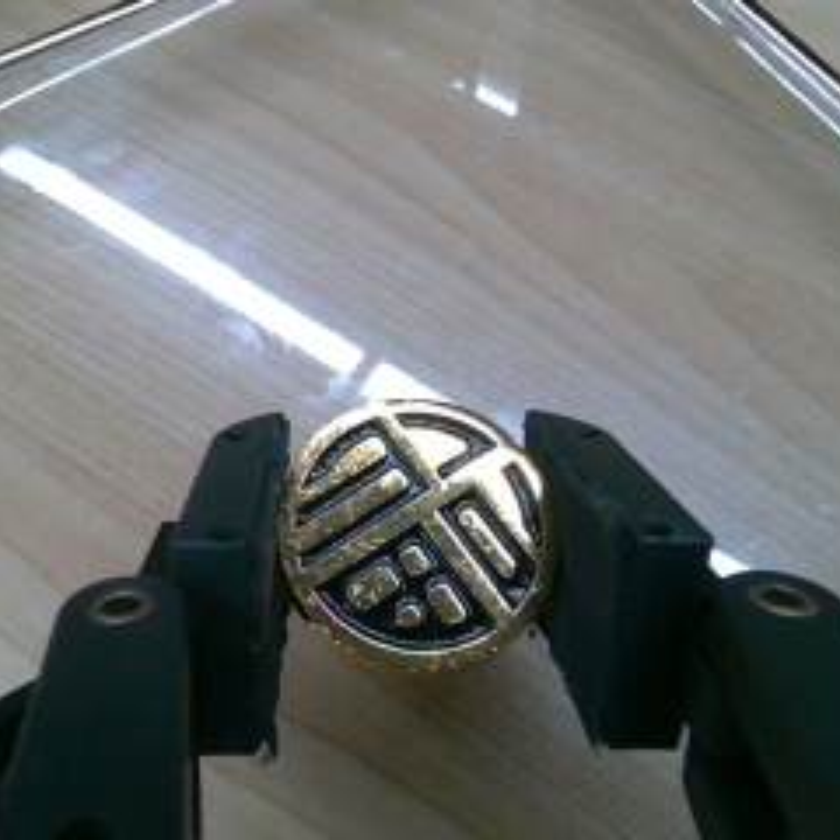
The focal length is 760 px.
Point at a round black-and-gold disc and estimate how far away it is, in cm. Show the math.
Pixel: (418, 565)
Endpoints: (416, 404), (416, 670)
Apparent size = 670 - 404 = 266 px
Actual size: about 3.1 cm
Distance = focal length * actual size / apparent size = 760 * 3.1 / 266 = 8.9 cm
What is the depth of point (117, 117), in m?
0.16
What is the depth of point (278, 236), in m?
0.15
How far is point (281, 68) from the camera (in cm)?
16.9
